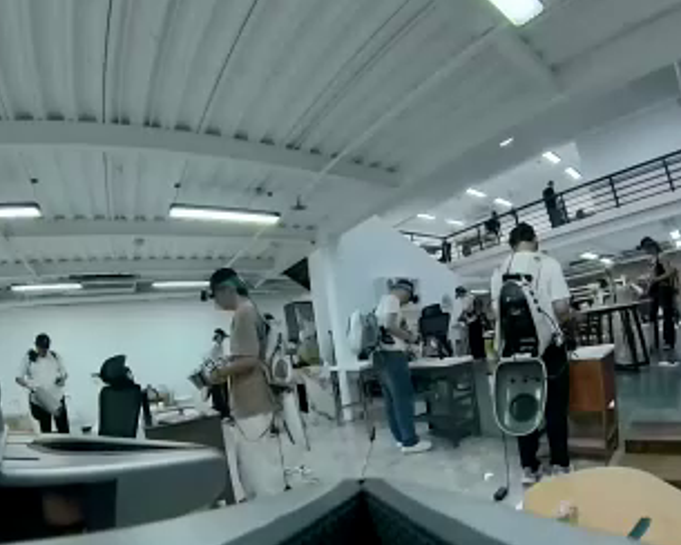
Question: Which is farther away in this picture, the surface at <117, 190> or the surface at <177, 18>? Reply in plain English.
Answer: Of the two, the surface at <117, 190> and the surface at <177, 18>, the farther is the surface at <117, 190>.

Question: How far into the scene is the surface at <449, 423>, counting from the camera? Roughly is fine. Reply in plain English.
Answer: From where the picture was taken, the surface at <449, 423> is about 2.9m away.

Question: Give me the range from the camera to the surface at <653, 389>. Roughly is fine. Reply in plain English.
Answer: The depth of the surface at <653, 389> is 2.1m.

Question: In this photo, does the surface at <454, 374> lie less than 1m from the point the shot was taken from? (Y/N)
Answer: N

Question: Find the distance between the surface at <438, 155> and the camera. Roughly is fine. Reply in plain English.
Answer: The distance from the camera to the surface at <438, 155> is 3.2m.

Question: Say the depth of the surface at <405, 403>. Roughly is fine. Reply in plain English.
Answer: The photo places the surface at <405, 403> at a depth of 3.0m.

